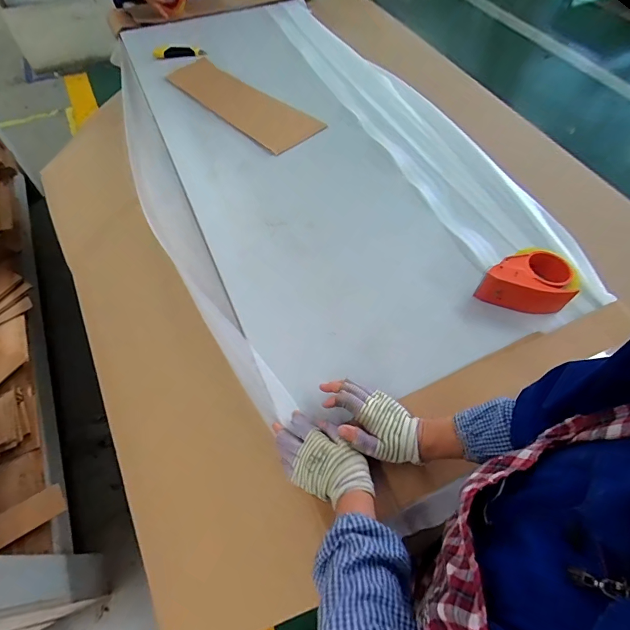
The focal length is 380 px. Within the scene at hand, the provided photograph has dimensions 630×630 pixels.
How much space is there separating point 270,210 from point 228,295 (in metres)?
0.230

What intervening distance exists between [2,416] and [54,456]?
0.659ft

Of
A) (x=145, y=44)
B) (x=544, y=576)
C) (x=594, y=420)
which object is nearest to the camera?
(x=544, y=576)

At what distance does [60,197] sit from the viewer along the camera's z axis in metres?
1.155

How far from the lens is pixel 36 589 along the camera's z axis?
0.832 meters

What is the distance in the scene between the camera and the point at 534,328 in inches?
27.93

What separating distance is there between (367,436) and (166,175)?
72.0 cm

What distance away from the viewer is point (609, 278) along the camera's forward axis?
3.826ft

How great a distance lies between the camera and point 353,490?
46.3 centimetres

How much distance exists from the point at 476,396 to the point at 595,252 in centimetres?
74.2

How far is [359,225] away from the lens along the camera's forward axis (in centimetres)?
80.1

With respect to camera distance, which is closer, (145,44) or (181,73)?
(181,73)

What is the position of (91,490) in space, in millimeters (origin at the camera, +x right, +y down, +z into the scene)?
(-788, 621, 1317)

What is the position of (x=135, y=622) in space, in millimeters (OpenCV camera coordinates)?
(-527, 901, 1091)

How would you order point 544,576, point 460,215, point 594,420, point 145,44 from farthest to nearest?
point 145,44 > point 460,215 > point 594,420 > point 544,576

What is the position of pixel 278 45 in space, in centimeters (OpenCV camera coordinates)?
(-11.4, -81.7, 116.8)

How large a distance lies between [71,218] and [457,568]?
1.296m

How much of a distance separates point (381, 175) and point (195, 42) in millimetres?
814

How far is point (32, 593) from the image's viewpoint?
0.816m

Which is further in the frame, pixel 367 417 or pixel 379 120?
pixel 379 120

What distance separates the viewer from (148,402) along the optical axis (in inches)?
32.83

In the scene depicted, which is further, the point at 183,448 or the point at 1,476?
the point at 1,476

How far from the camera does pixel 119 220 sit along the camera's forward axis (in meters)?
1.084
